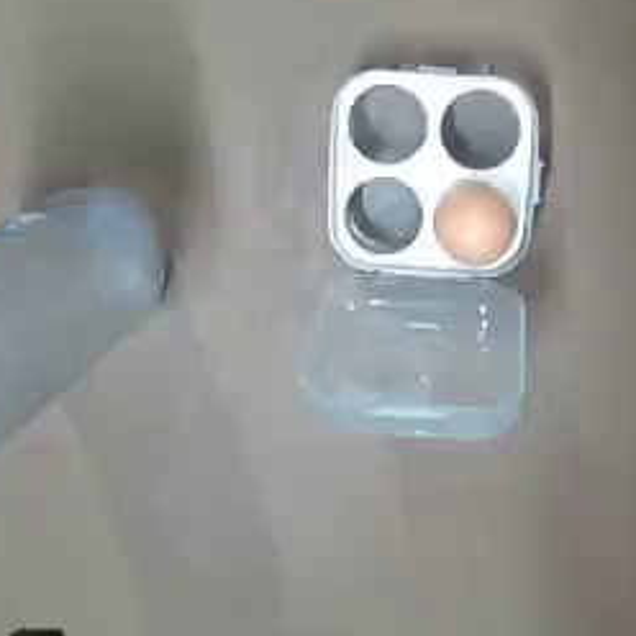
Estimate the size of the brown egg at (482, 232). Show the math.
Physical span ≈ 4.1 cm
Edge pixels: (445, 195), (503, 253)
Apparent span = sqrt((503 - 445)^2 + (253 - 195)^2) = 82 px
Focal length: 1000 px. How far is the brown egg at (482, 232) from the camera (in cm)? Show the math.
Depth = focal length * physical span / apparent span = 1000 * 4.1 / 82 = 50.0 cm
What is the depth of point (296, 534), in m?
0.60
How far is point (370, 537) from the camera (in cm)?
59.5
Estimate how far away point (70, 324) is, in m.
0.45
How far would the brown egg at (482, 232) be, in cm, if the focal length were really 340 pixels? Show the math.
Depth = focal length * physical span / apparent span = 340 * 4.1 / 82 = 17.0 cm
